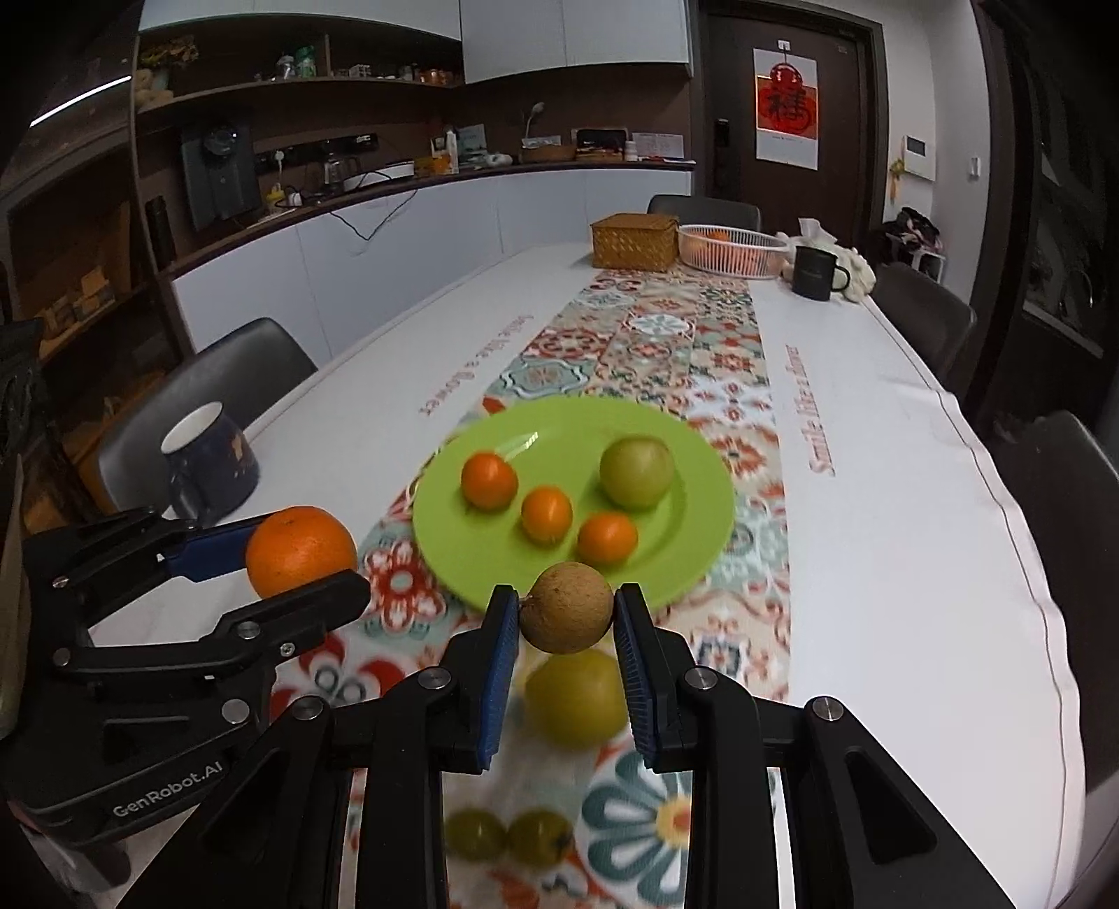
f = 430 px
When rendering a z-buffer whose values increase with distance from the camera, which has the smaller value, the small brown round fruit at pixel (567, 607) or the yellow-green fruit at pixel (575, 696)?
the small brown round fruit
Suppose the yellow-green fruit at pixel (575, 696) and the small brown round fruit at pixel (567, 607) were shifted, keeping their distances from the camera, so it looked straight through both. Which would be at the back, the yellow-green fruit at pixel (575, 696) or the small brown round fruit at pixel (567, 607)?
the yellow-green fruit
